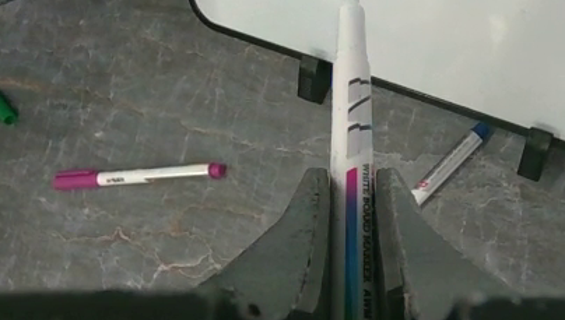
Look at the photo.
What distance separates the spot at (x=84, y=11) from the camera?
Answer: Approximately 529 millimeters.
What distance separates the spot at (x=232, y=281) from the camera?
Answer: Approximately 83 millimeters.
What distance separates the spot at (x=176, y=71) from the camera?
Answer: Approximately 474 millimeters.
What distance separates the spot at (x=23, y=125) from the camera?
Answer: Approximately 524 millimeters.
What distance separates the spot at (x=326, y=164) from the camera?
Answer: Approximately 404 millimeters.
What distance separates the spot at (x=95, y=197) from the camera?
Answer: Approximately 475 millimeters.
